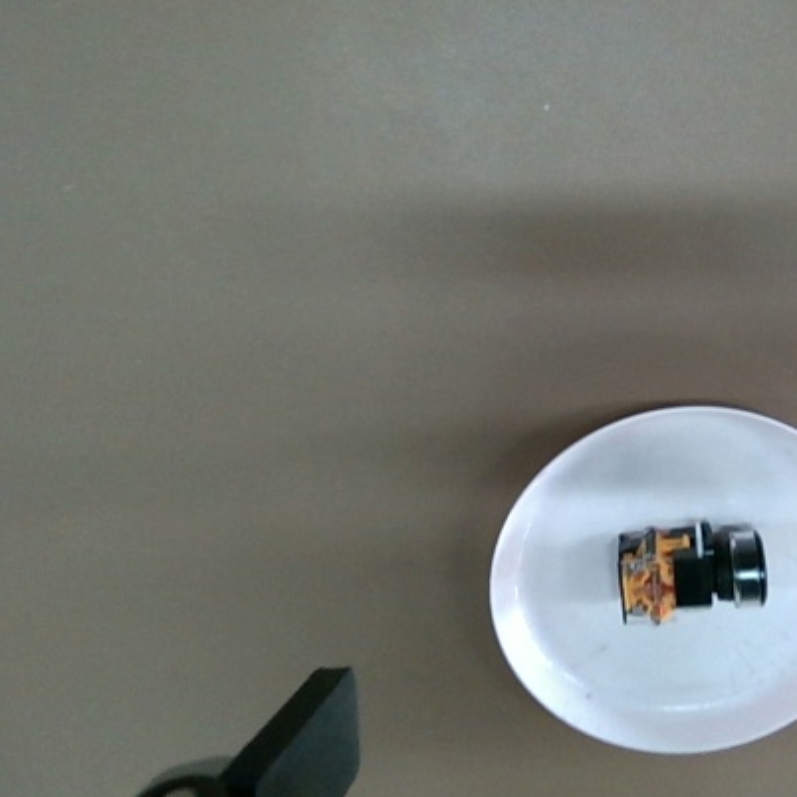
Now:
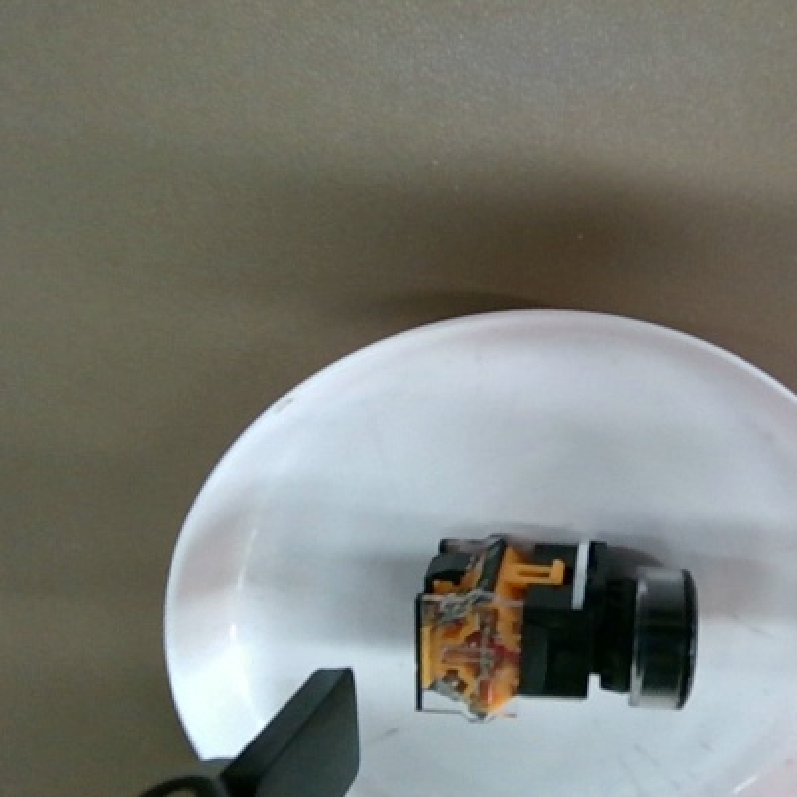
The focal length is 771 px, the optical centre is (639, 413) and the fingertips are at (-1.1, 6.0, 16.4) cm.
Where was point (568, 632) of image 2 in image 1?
[697, 571]
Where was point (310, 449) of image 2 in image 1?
[548, 495]
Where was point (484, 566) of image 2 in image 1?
[646, 543]
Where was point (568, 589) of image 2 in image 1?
[693, 549]
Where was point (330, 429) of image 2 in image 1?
[556, 483]
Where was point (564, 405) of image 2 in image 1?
[676, 451]
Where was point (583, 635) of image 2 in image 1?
[706, 572]
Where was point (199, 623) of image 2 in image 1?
[502, 594]
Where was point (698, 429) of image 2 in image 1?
[751, 453]
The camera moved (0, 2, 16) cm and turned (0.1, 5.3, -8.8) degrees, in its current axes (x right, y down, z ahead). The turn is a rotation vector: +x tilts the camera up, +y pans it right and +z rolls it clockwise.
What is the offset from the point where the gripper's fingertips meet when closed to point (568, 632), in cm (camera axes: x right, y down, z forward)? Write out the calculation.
In image 1: (697, 571)
Lens distortion: small
Without the rotation = (697, 571) rotated by (-0.1, -5.3, 8.8) degrees = (601, 574)
Parallax in y = 574 - 632 = -58 px
Pixels from centre = 574 - 413 = 161 px
Depth = (focal length * move down - pixels from centre * move ahead) / parallax = (771 * 2 - 161 * 16) / (-58) = (1542 - 2576) / (-58) = -1034 / (-58) = 17.8 cm
Right of the camera = (x - centre x) * depth / focal length = (568 - 639) * 17.8 / 771 = -1.6 cm
Down from the camera = (y - centre y) * depth / focal length = (632 - 413) * 17.8 / 771 = 5.1 cm
From the fingertips = (right, down, depth) - fingertips = (-1.6, 5.1, 17.8) - (-1.1, 6.0, 16.4) = (-0.5, -0.9, 1.4) cm
Between the fingers? no
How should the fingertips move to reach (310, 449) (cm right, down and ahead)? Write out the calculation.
In image 1: (548, 495)
Lens distortion: small
Without the rotation = (548, 495) rotated by (-0.1, -5.3, 8.8) degrees = (463, 477)
Parallax in x = 463 - 310 = 153 px
Pixels from centre = 463 - 639 = -176 px
Depth = (focal length * move right - pixels from centre * move ahead) / parallax = (771 * 0 - (-176) * 16) / 153 = (0 - (-2816)) / 153 = 2816 / 153 = 18.4 cm
Right of the camera = (x - centre x) * depth / focal length = (310 - 639) * 18.4 / 771 = -7.9 cm
Down from the camera = (y - centre y) * depth / focal length = (449 - 413) * 18.4 / 771 = 0.9 cm
From the fingertips = (right, down, depth) - fingertips = (-7.9, 0.9, 18.4) - (-1.1, 6.0, 16.4) = (-6.8, -5.1, 2.0) cm
Between the fingers? no
